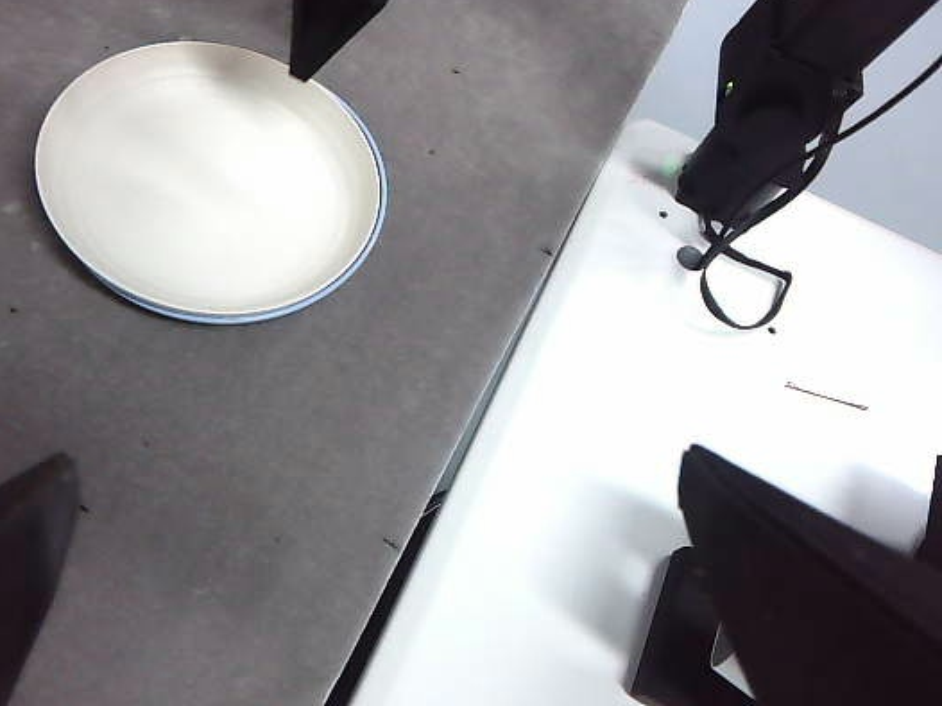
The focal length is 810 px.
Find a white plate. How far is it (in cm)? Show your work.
Pixel: (212, 181)
Edges: (59, 97), (355, 266)
Size in the image = √((355 - 59)² + (266 - 97)²) = 341 px
Physical size ≈ 21.3 cm
Depth = focal length × physical size / size in the image = 810 × 21.3 / 341 = 50.6 cm
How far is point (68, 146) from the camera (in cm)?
49.8
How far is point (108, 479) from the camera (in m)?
0.423
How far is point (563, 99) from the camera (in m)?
0.620
